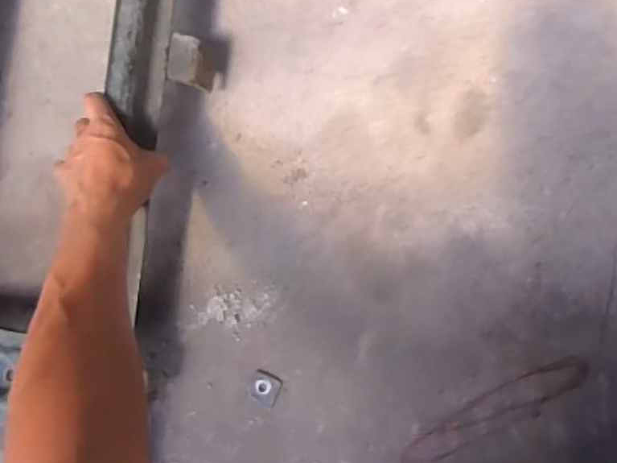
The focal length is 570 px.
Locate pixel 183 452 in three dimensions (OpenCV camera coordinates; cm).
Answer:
(-13.9, 25.1, 66.9)

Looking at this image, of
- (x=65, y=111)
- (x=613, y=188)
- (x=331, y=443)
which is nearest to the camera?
(x=613, y=188)

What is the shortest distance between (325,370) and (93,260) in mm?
297

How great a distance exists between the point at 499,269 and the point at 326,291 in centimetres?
19.1

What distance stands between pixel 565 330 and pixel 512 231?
4.60 inches

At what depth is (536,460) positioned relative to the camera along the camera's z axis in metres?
0.592

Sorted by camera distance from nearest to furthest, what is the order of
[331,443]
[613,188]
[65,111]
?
[613,188]
[331,443]
[65,111]

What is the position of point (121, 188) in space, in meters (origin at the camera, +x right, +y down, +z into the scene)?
(-0.160, -0.037, 0.519)

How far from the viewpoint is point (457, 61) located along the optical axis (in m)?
0.612

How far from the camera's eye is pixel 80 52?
0.713m

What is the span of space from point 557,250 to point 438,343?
6.34 inches

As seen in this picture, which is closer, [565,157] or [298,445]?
[565,157]

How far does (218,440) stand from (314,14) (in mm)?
495

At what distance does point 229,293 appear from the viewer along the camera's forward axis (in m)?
0.663

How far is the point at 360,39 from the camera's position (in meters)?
0.642

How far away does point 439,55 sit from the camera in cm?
61.8

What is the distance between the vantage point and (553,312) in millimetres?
583

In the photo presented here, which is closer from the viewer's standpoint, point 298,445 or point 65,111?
point 298,445

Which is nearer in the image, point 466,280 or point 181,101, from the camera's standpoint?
point 466,280

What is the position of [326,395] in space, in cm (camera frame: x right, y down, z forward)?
(2.2, 18.3, 64.1)

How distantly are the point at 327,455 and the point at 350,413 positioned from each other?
2.07 inches

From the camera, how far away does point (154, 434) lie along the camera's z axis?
0.673 metres

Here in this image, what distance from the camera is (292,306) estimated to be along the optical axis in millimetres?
649
